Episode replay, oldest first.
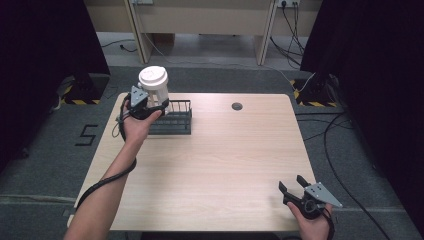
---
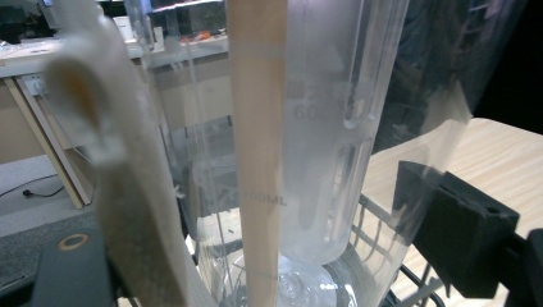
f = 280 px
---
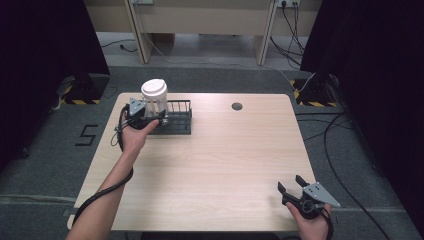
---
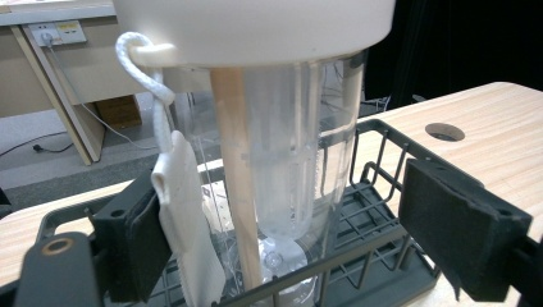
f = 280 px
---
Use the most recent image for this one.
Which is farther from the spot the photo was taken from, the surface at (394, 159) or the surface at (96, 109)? the surface at (96, 109)
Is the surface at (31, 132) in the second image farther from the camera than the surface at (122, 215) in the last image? yep
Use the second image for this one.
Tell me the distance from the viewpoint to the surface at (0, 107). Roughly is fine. 44 inches
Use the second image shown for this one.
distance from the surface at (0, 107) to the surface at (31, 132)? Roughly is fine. 5 inches
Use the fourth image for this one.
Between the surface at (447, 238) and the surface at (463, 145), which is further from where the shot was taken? the surface at (463, 145)
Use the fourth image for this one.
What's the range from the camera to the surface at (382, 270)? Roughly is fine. 8 inches
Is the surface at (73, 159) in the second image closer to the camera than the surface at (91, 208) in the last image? nope
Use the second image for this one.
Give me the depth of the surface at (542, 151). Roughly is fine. 18 inches
